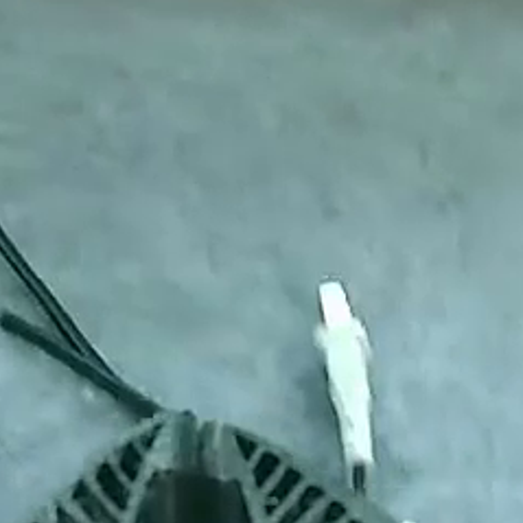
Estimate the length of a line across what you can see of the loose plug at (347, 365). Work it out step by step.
Actual size ≈ 5.7 cm
Opposite edges: (328, 280), (371, 466)
Size in pixels = √((371 − 328)² + (466 − 280)²) = 191 px
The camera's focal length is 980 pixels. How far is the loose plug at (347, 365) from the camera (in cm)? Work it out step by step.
Distance = focal length × actual size ÷ size in pixels = 980 × 5.7 ÷ 191 = 29.2 cm
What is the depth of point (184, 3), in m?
0.369
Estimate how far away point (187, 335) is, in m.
0.286
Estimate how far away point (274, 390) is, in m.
0.280
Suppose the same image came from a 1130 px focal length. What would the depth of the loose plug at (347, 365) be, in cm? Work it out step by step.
Distance = focal length × actual size ÷ size in pixels = 1130 × 5.7 ÷ 191 = 33.7 cm
